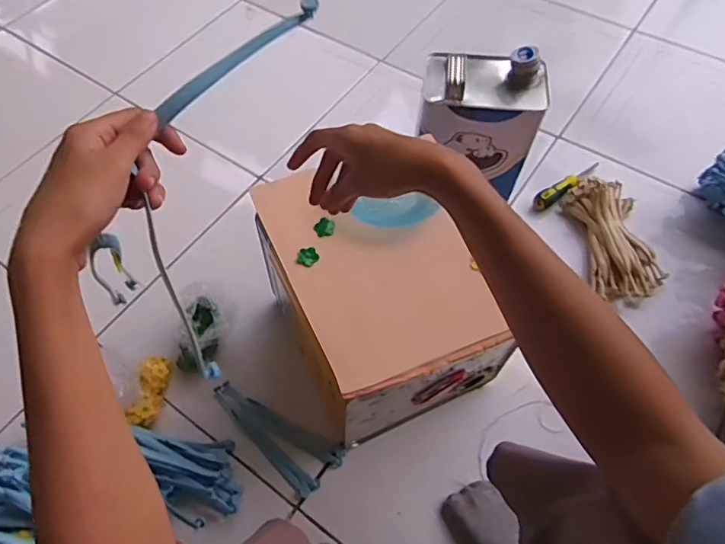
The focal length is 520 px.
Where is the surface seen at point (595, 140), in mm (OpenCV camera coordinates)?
(559, -318, 1306)

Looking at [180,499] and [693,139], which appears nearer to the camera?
[180,499]

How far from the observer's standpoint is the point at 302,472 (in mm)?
678

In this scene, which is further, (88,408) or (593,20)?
(593,20)

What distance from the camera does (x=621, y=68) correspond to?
3.854 feet

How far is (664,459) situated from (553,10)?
1.166 metres

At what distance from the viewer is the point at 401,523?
0.652m

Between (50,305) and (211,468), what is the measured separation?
18.40 inches

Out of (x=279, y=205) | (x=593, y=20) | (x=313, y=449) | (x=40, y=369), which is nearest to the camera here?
(x=40, y=369)

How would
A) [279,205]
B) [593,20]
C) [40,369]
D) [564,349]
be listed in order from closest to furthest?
[40,369] → [564,349] → [279,205] → [593,20]

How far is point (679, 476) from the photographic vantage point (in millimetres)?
295

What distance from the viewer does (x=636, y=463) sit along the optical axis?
30.9cm

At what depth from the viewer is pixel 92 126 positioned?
0.975ft

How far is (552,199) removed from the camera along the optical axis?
2.856 feet

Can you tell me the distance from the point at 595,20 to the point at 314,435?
1049mm

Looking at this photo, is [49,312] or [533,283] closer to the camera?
[49,312]

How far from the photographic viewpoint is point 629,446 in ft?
1.023

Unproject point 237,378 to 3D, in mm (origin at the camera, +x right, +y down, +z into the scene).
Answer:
(-180, 152, 728)

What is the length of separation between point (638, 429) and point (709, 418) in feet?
2.035

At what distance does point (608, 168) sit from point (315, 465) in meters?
0.696

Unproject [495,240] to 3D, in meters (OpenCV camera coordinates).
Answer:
(0.085, -0.021, 0.346)

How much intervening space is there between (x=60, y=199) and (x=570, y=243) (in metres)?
0.823

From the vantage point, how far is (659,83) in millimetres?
1159
